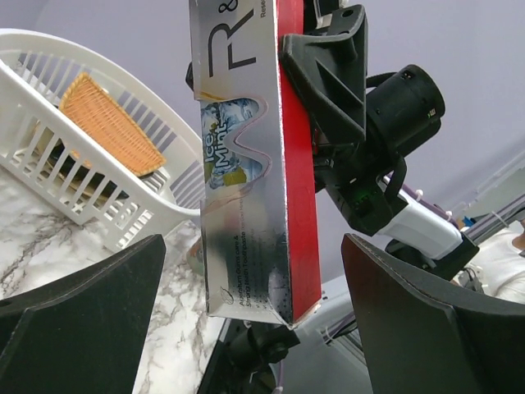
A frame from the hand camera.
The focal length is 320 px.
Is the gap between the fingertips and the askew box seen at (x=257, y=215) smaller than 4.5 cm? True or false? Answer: True.
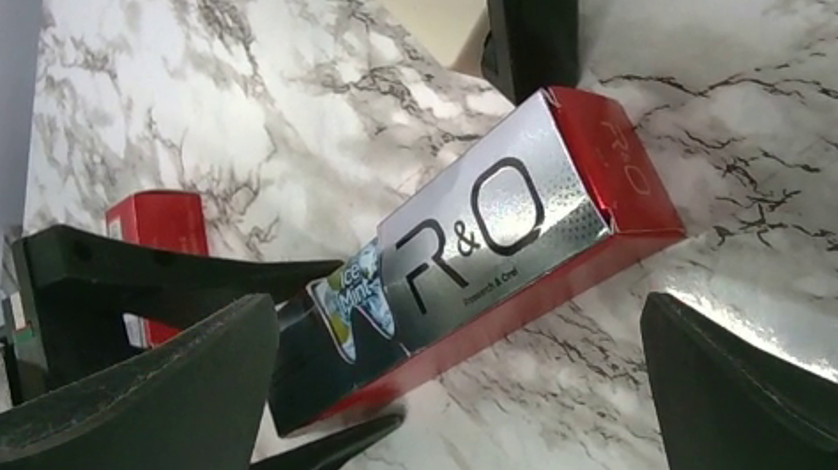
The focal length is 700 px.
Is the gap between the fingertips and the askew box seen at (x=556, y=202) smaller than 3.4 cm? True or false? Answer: False.
